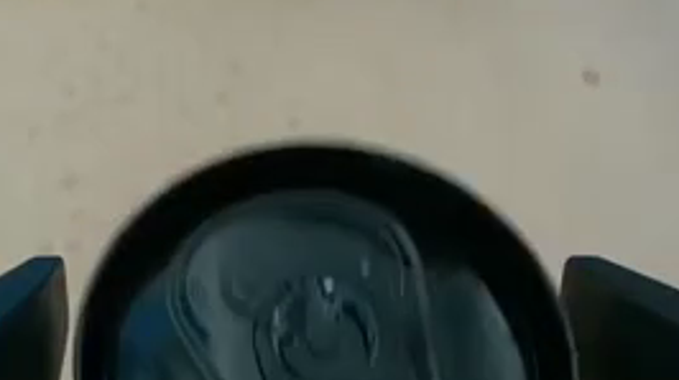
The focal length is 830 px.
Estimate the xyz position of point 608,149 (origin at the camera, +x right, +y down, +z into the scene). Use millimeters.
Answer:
(104, -16, 337)

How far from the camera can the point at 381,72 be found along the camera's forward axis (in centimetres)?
35.4

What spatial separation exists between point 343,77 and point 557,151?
9.1 centimetres

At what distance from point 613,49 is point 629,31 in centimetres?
1.5

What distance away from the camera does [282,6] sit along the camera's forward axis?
1.237 feet

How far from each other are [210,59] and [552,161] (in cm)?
14.7

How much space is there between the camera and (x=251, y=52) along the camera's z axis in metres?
0.358

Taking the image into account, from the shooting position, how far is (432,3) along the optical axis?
15.11 inches

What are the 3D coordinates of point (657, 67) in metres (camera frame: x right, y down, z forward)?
(0.134, -0.053, 0.367)

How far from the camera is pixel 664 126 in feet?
1.135

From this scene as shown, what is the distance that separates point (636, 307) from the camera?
9.5 cm

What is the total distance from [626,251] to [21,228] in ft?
0.717

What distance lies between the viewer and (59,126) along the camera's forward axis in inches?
12.87

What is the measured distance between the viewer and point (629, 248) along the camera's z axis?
308mm

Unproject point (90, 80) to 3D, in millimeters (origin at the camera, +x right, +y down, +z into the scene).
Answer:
(-107, -47, 344)

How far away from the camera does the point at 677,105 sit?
0.354 meters

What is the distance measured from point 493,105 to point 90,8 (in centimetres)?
18.6
